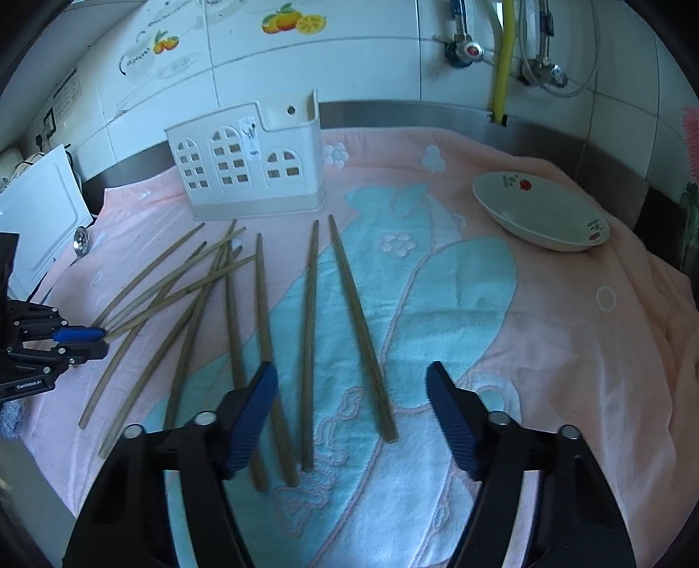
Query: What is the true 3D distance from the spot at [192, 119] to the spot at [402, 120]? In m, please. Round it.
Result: 0.28 metres.
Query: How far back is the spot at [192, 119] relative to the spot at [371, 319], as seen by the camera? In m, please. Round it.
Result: 0.03 metres.
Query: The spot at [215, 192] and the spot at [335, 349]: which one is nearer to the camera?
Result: The spot at [335, 349].
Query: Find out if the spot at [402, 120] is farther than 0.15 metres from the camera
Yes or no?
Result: Yes.
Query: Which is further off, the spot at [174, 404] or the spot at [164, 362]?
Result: The spot at [164, 362].
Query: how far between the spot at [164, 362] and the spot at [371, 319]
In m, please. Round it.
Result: 0.16 metres.
